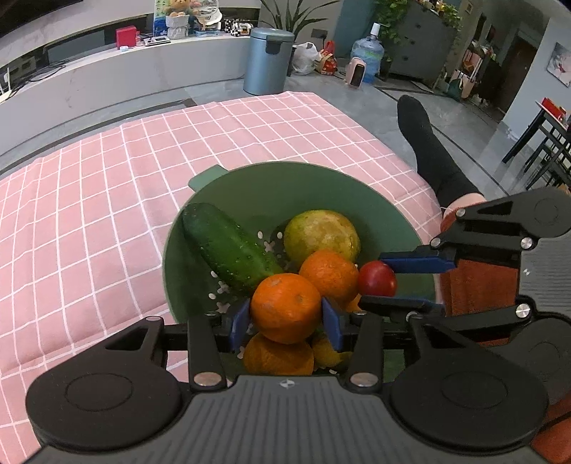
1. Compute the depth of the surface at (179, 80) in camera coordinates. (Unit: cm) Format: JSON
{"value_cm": 127.7}
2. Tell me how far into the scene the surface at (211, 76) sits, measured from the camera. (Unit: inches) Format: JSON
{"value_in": 54.1}
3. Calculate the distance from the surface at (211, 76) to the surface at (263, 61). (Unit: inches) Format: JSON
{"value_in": 15.2}
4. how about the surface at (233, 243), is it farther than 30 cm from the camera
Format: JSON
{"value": false}
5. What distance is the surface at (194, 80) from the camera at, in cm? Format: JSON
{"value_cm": 133.8}
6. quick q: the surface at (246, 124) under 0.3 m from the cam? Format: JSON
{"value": false}
